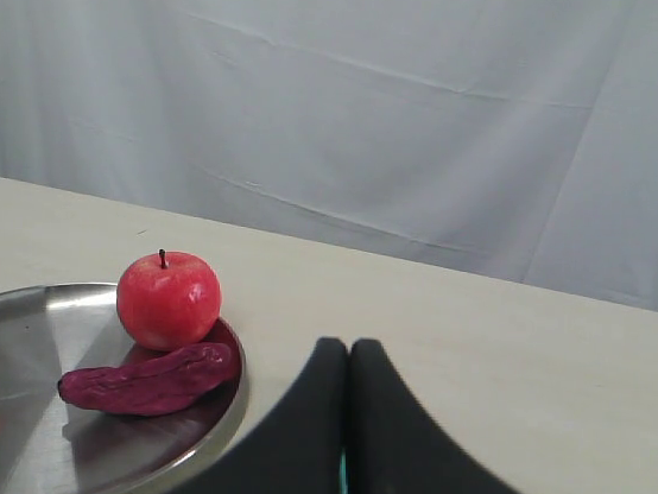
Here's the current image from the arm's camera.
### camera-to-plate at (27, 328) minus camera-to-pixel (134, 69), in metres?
About -0.546 m.

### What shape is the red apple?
Roughly round

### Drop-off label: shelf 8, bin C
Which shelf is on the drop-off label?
Shelf 8

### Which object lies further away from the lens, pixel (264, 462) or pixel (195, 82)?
Pixel (195, 82).

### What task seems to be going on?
The gripper seems to be moving toy food to or from a round metal dish.

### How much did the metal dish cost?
I can't tell the dish's price from the photo.

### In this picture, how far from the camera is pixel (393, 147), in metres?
About 1.008 m.

